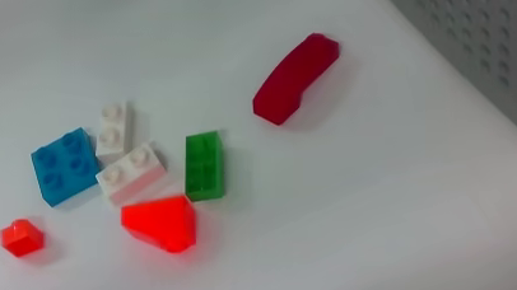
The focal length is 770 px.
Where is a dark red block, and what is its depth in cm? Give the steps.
Position in the image: (297, 76)
Edge pixels: (262, 118), (326, 37)
Size in pixels = √((326 − 262)² + (118 − 37)²) = 103 px
True size ≈ 5.0 cm
Depth = focal length × true size / size in pixels = 770 × 5.0 / 103 = 37.4 cm
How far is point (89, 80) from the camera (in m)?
0.428
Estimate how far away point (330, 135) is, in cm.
35.1
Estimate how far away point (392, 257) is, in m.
0.314
